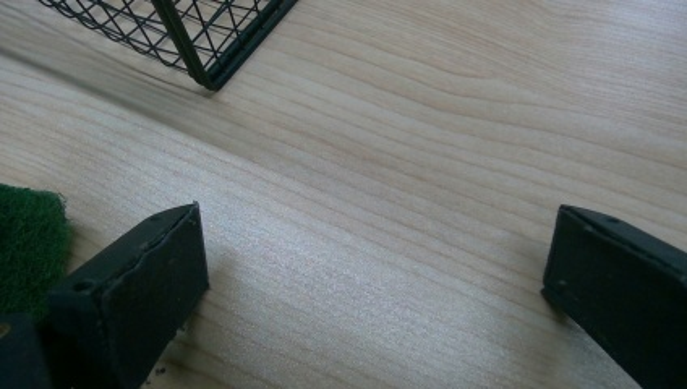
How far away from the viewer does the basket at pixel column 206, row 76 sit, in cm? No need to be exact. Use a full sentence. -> The range from the camera to the basket at pixel column 206, row 76 is 12 cm.
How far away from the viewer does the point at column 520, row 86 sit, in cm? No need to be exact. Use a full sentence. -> The range from the camera to the point at column 520, row 86 is 13 cm.
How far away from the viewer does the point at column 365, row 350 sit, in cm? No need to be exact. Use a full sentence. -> The range from the camera to the point at column 365, row 350 is 9 cm.
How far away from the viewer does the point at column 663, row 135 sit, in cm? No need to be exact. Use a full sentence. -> The range from the camera to the point at column 663, row 135 is 12 cm.
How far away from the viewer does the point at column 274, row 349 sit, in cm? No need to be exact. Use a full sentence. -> The range from the camera to the point at column 274, row 349 is 9 cm.
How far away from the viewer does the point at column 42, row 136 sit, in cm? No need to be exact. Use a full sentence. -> The range from the camera to the point at column 42, row 136 is 12 cm.
